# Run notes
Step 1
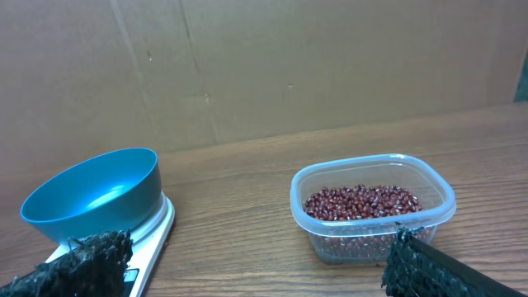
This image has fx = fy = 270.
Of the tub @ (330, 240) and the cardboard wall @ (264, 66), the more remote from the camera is the cardboard wall.
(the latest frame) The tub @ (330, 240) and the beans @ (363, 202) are 7.6 cm apart.
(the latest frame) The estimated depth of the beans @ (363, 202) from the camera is 31.0 cm.
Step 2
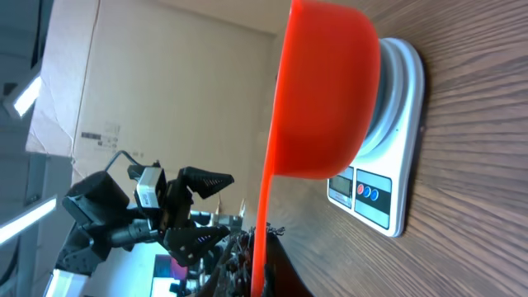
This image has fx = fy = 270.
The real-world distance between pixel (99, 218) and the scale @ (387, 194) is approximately 38.2 cm.
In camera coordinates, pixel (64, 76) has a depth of 90.9 cm.
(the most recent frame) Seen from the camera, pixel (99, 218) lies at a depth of 38.2 cm.
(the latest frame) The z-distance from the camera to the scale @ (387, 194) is 27.8 cm.
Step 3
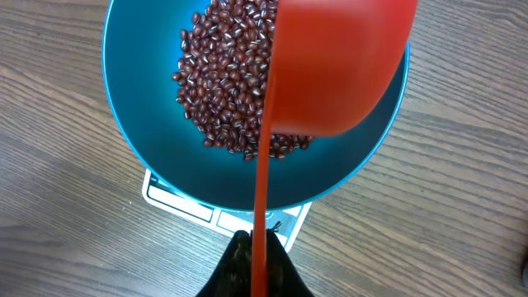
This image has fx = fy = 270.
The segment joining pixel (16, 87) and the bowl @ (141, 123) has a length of 21.3 cm.
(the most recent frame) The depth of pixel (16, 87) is 27.6 cm.
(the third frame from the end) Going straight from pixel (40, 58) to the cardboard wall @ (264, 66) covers 49.5 cm.
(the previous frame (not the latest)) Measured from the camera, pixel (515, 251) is 17.8 cm away.
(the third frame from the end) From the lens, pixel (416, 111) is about 59.1 cm away.
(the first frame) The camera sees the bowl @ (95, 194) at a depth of 41.5 cm.
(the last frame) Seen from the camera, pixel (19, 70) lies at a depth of 27.3 cm.
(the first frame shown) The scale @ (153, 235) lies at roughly 35.2 cm from the camera.
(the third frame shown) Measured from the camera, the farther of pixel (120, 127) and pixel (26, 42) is pixel (26, 42).
